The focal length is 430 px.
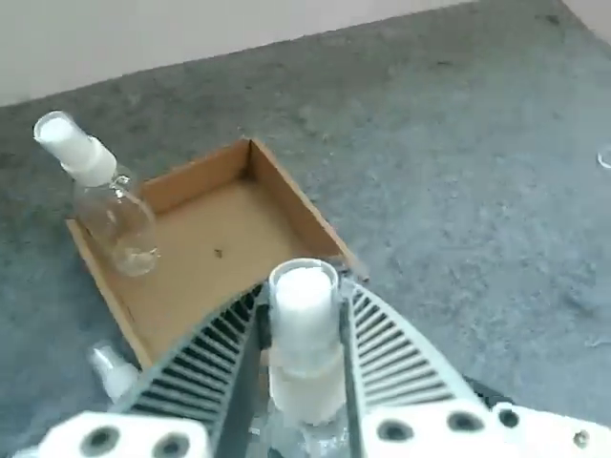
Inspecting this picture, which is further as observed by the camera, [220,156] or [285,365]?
[220,156]

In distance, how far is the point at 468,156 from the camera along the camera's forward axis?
403 mm

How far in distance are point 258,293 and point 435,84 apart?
387 mm

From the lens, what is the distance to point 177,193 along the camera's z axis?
0.336 m

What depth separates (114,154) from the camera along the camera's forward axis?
0.378 metres

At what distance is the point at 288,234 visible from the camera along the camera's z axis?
0.348 meters

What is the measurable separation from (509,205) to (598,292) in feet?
0.312

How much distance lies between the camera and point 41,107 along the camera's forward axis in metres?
0.399

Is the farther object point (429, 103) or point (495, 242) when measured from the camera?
point (429, 103)

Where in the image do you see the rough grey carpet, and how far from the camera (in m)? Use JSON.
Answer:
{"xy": [458, 143], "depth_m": 0.409}

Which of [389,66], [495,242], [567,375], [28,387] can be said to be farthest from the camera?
[389,66]

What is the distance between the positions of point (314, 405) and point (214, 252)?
8.72 inches

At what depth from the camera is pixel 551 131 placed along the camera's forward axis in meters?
0.425

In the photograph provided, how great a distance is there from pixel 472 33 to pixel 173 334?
451 millimetres

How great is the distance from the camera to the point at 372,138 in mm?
406

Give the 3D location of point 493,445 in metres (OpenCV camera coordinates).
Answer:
(0.030, 0.035, 0.069)

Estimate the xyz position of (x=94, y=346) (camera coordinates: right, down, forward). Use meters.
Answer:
(-0.145, 0.082, 0.298)

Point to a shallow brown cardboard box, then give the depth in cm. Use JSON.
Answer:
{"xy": [297, 200], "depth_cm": 33.7}

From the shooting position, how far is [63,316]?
1.009ft
